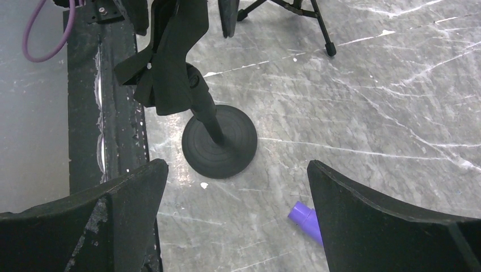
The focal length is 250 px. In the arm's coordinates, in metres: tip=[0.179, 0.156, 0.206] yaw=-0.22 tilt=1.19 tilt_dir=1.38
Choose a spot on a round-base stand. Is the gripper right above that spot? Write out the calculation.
Round-base stand: pixel (218, 161)
Spot straight below the gripper: (250, 194)
Offset right in the image ≈ -0.045 m
Offset up in the image ≈ 0.045 m
Image right, in the arm's axes = (cos(yaw), sin(yaw)) = (cos(-0.22), sin(-0.22)) = (0.976, -0.218)
Image up, in the arm's axes = (-sin(yaw), cos(yaw)) = (0.218, 0.976)
Move = offset right × image right + offset up × image up = -0.045 × (0.976, -0.218) + 0.045 × (0.218, 0.976) = (-0.034, 0.054) m
Target = tip + move = (0.179, 0.156) + (-0.034, 0.054) = (0.145, 0.210) m
Distance to move = √((-0.034)² + 0.054²) = 0.064 m
Lined up (within 0.02 m)? 0.064 ≥ 0.02, so no
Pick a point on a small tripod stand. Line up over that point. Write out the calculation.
Small tripod stand: pixel (313, 14)
Spot straight below the gripper: (250, 194)
Offset right in the image ≈ 0.100 m
Offset up in the image ≈ 0.267 m
Image right, in the arm's axes = (cos(yaw), sin(yaw)) = (cos(-0.22), sin(-0.22)) = (0.976, -0.218)
Image up, in the arm's axes = (-sin(yaw), cos(yaw)) = (0.218, 0.976)
Move = offset right × image right + offset up × image up = 0.100 × (0.976, -0.218) + 0.267 × (0.218, 0.976) = (0.156, 0.239) m
Target = tip + move = (0.179, 0.156) + (0.156, 0.239) = (0.335, 0.395) m
Distance to move = √(0.156² + 0.239²) = 0.285 m
Lined up before moving (within 0.02 m)? 0.285 ≥ 0.02, so no
